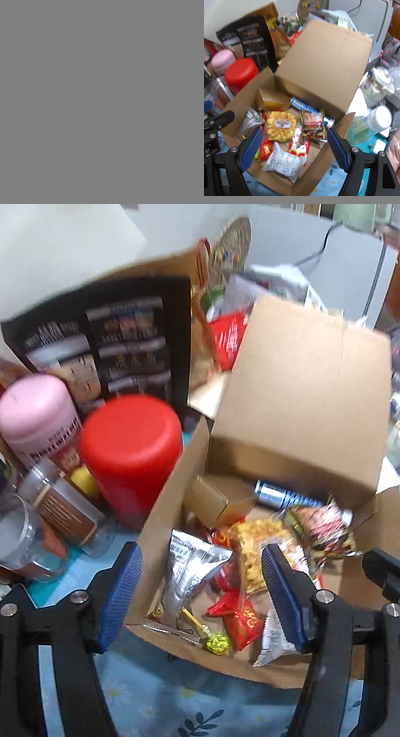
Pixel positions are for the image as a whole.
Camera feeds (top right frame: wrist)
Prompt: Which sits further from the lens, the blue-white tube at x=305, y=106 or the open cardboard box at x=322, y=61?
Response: the blue-white tube

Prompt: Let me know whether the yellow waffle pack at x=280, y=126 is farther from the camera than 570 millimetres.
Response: no

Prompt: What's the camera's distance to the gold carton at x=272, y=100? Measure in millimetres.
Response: 261 millimetres

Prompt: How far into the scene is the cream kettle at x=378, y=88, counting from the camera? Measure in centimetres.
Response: 25.5 centimetres

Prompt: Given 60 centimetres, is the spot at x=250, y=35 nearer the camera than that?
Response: yes

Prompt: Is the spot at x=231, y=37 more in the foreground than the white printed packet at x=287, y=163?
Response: no

